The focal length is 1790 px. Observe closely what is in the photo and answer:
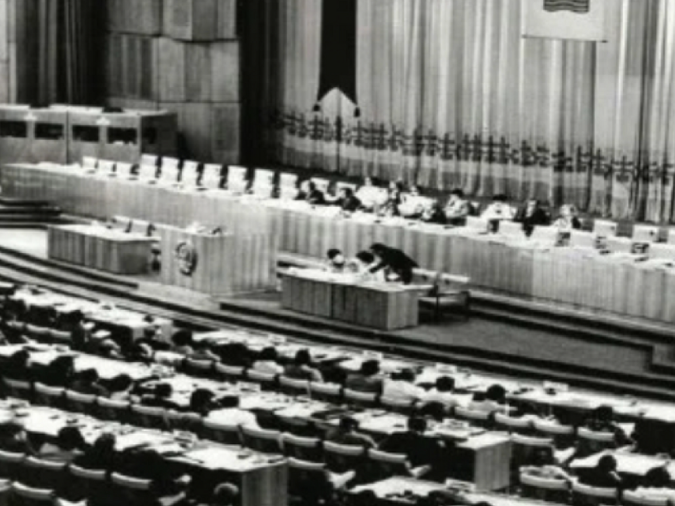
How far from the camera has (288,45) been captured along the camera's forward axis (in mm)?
30762

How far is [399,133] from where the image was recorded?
28645 mm

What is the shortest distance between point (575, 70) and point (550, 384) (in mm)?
11340

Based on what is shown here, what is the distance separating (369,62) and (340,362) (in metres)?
13.5

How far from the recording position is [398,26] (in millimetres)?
28786

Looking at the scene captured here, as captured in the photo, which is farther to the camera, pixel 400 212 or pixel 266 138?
pixel 266 138

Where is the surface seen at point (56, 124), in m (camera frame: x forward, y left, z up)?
(27.96, 4.39, 2.02)

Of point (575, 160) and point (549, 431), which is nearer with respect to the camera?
point (549, 431)

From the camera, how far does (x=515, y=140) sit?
26872mm

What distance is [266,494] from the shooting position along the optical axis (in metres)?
12.4

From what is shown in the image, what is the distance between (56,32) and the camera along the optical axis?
99.9 feet

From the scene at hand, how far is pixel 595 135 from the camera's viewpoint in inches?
1017

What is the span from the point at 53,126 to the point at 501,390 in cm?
1449

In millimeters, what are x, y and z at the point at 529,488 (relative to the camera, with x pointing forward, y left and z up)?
(12749, -1368, -1677)

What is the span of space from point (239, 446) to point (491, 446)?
2.03 meters

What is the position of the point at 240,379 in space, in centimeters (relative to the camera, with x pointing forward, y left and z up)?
(1634, 88, -116)

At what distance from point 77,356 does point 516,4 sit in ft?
42.0

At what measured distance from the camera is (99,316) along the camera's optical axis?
18.4m

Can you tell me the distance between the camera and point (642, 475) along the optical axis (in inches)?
494

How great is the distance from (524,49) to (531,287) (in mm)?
7853

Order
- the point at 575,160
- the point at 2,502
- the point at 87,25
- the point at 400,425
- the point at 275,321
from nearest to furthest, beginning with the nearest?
the point at 2,502
the point at 400,425
the point at 275,321
the point at 575,160
the point at 87,25

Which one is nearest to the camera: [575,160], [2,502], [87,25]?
[2,502]

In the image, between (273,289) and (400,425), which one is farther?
(273,289)
